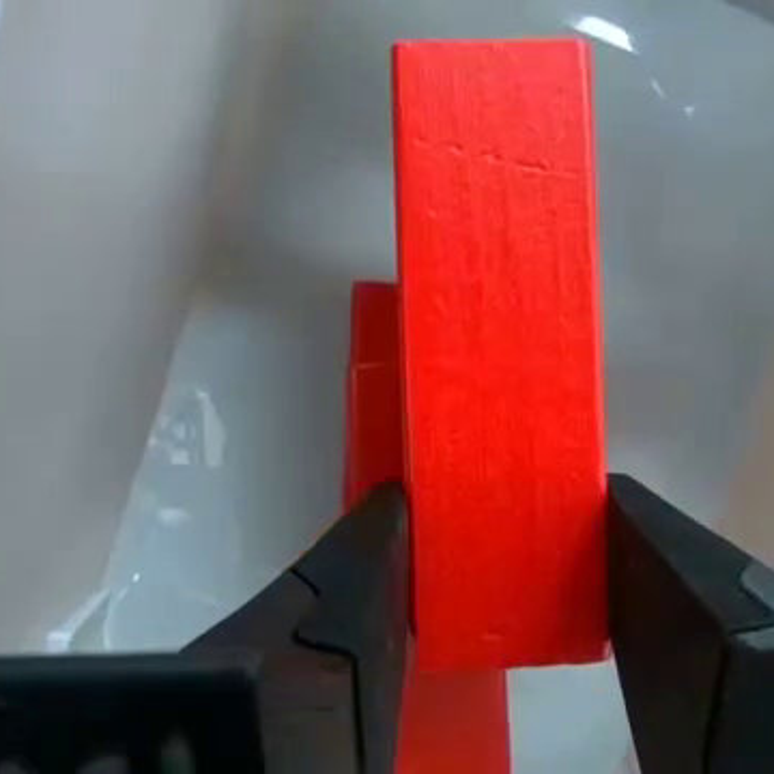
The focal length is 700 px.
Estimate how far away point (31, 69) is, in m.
0.069
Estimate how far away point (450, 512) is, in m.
0.091
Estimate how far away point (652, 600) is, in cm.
7.4
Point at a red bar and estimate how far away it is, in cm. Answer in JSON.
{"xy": [499, 323], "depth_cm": 9.2}
